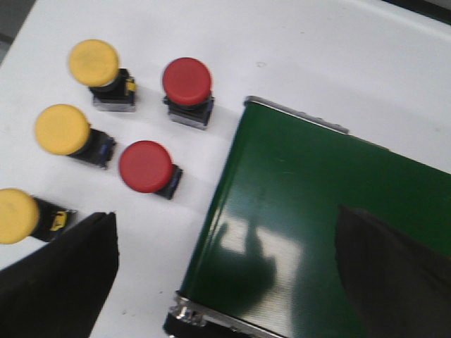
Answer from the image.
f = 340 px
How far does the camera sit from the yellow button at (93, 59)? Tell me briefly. The camera sees the yellow button at (93, 59) at a depth of 25.9 centimetres.
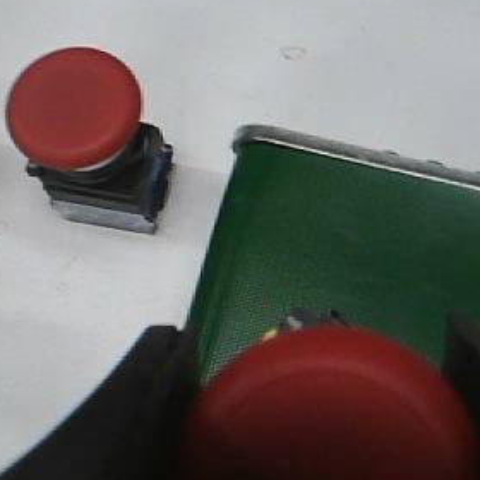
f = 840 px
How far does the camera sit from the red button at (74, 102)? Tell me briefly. The camera sees the red button at (74, 102) at a depth of 23.8 centimetres.
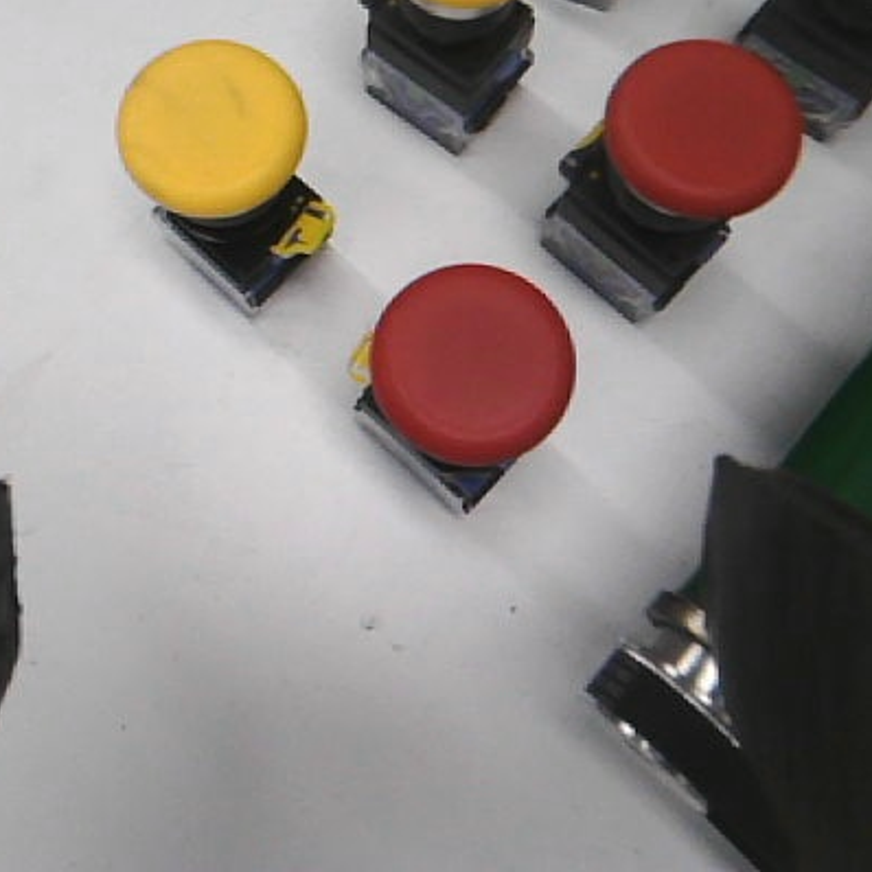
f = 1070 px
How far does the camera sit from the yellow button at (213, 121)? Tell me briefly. The camera sees the yellow button at (213, 121) at a depth of 21.3 centimetres.
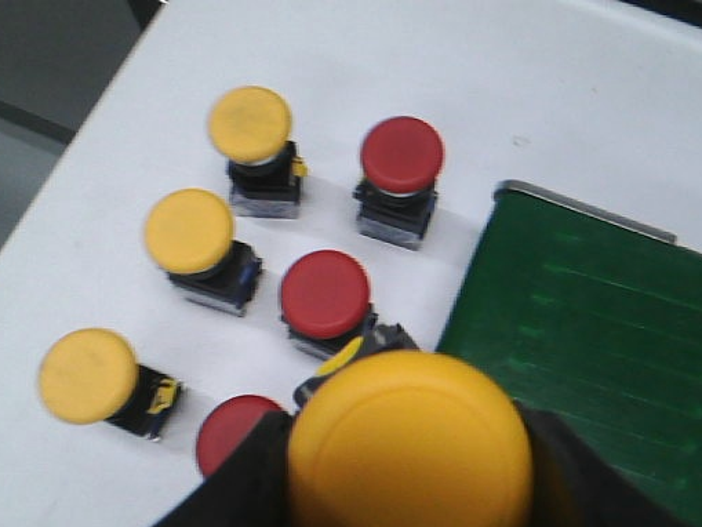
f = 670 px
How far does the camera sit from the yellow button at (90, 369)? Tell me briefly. The camera sees the yellow button at (90, 369) at a depth of 26.8 centimetres.
